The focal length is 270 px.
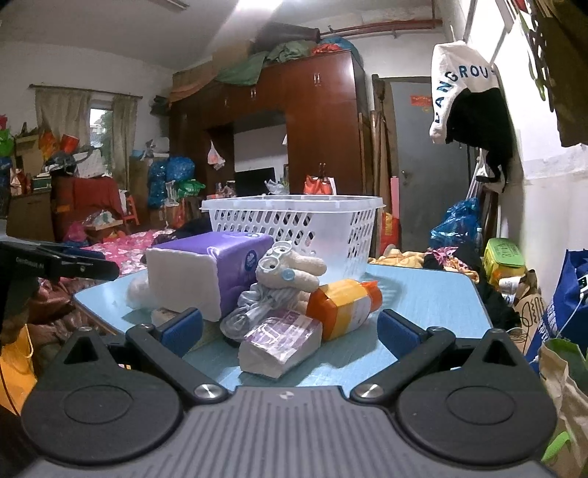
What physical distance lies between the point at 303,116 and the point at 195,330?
9.286 ft

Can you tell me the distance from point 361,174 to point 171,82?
11.502ft

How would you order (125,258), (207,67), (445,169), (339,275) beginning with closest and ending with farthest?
(339,275)
(125,258)
(445,169)
(207,67)

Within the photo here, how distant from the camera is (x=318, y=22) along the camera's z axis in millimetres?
2628

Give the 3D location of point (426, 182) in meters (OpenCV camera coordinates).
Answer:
(1.350, -0.636, 2.467)

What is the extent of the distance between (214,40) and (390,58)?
7.844 ft

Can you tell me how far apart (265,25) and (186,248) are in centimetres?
360.0

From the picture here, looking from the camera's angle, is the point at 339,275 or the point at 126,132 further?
the point at 126,132

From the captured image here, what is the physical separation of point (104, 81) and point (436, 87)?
4.03m

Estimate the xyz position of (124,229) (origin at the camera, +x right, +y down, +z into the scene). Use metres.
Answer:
(-1.985, -0.199, 2.823)

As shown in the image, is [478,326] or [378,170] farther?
[378,170]

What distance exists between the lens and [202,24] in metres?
2.55

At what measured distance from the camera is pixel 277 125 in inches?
126.91

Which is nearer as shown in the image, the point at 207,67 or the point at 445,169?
the point at 445,169

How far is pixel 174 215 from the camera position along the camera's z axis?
305.9 centimetres

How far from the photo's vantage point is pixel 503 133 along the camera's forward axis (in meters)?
0.96

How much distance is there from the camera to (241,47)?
108.42 inches

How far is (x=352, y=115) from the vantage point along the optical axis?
7.785ft

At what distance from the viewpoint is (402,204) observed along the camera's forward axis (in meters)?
2.61

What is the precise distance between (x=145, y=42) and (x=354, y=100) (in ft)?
10.02

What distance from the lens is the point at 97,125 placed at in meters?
2.75

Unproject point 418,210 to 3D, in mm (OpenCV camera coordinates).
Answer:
(1273, -359, 2559)

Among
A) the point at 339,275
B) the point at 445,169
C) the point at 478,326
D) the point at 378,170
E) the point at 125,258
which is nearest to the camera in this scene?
the point at 478,326
